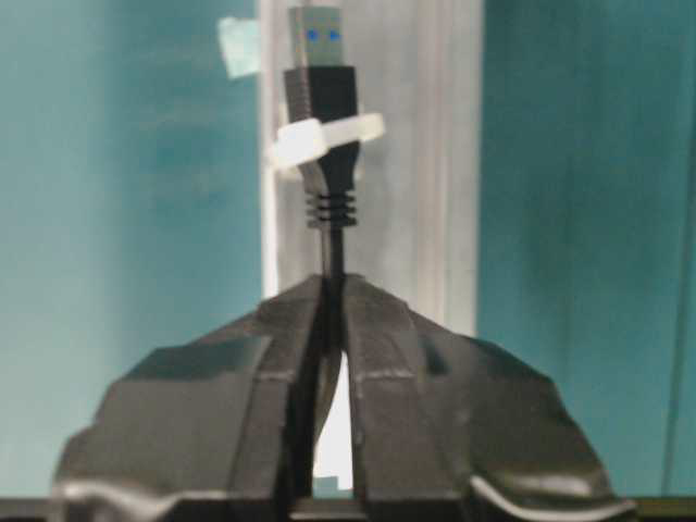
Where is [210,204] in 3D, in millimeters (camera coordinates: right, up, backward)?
(-41, 20, -215)

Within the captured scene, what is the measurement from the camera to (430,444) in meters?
0.069

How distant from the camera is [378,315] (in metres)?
0.113

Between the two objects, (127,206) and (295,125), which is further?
(127,206)

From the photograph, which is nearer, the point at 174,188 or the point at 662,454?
the point at 174,188

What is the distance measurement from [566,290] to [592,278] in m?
0.010

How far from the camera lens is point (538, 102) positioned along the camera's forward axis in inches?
9.04

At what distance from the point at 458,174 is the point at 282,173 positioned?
0.164ft

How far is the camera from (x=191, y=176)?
21.3 cm

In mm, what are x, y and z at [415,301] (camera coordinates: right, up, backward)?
(21, -9, -206)

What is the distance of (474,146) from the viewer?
200 millimetres

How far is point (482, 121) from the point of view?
0.745ft

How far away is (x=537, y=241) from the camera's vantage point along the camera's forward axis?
0.778 ft

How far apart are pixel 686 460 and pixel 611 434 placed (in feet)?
0.111

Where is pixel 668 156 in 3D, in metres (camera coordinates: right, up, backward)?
(0.111, 0.039, -0.241)

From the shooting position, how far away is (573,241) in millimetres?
239

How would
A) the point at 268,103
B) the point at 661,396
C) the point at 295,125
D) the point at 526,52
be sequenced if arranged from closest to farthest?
1. the point at 295,125
2. the point at 268,103
3. the point at 526,52
4. the point at 661,396

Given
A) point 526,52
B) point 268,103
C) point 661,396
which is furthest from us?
point 661,396

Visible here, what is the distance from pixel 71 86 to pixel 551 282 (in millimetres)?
164

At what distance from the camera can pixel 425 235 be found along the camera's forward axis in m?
0.202

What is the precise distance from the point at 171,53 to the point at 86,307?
0.079 m

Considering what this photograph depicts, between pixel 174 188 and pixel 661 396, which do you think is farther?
pixel 661 396

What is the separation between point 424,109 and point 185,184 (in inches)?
2.94
